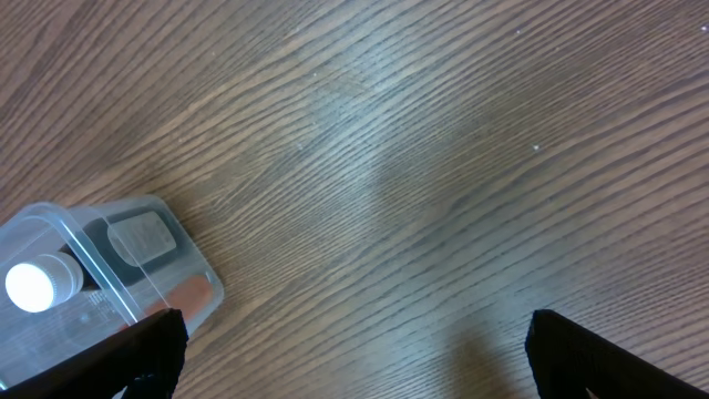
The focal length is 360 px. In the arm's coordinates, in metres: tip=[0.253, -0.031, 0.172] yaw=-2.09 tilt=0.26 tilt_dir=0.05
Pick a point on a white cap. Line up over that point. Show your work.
White cap: at (45, 278)
Going straight down, the gripper lands at: (387, 193)
Gap right in the picture ≈ -0.182 m
Gap up in the picture ≈ -0.032 m
Picture right, in the arm's axes = (cos(yaw), sin(yaw)) = (cos(-2.09), sin(-2.09)) = (-0.496, -0.868)
Picture up, in the arm's axes = (-sin(yaw), cos(yaw)) = (0.868, -0.496)
Move = gap right × picture right + gap up × picture up = -0.182 × (-0.496, -0.868) + (-0.032) × (0.868, -0.496) = (0.062, 0.174) m
Goal = tip + move = (0.253, -0.031) + (0.062, 0.174) = (0.315, 0.143) m
Length of the move = √(0.062² + 0.174²) = 0.185 m
Already lined up (within 0.02 m)? 0.185 ≥ 0.02, so no
